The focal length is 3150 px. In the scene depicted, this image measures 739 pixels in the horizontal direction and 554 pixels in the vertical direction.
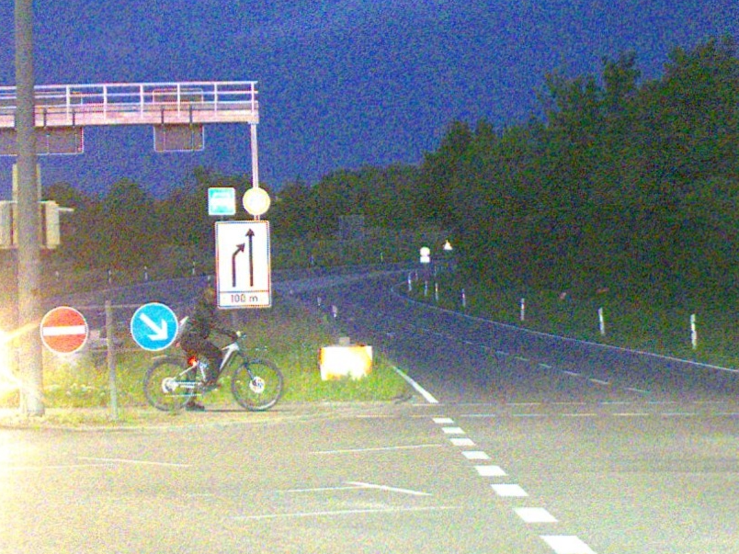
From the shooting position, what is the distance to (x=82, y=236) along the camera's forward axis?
42.0 m

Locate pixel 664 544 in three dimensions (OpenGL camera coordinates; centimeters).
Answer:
(194, -175, -2070)

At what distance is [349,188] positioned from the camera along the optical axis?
238ft

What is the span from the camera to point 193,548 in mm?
20411

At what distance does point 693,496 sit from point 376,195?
47418mm

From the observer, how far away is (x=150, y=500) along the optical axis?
2560 centimetres

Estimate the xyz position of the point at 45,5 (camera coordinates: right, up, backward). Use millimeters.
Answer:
(-4309, 3575, -41886)

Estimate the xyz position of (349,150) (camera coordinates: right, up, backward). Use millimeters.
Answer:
(-463, 2896, -72465)

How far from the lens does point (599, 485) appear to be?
27208mm

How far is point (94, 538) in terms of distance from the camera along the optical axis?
2131 centimetres

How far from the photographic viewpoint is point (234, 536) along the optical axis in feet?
70.9

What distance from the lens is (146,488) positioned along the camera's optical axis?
27.0 m

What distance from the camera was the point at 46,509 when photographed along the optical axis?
955 inches
